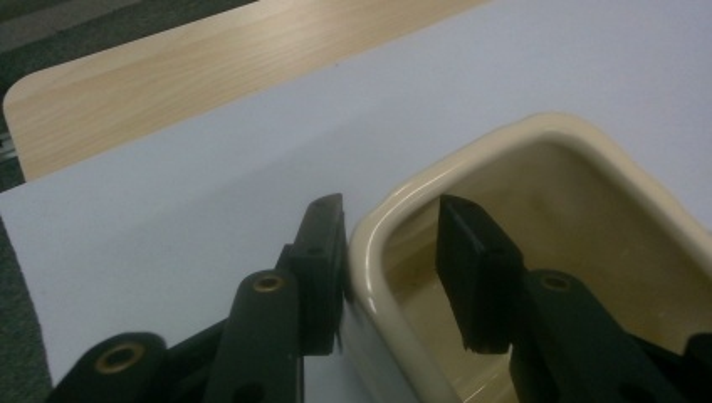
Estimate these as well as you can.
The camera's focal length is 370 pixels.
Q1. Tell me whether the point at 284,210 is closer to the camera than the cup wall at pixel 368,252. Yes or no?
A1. no

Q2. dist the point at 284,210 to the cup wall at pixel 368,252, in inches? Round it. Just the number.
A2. 5

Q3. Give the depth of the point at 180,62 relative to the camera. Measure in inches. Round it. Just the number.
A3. 10

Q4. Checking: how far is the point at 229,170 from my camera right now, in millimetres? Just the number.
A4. 202

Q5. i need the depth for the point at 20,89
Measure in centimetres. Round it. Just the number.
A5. 24

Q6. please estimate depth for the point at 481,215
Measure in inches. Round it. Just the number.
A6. 3

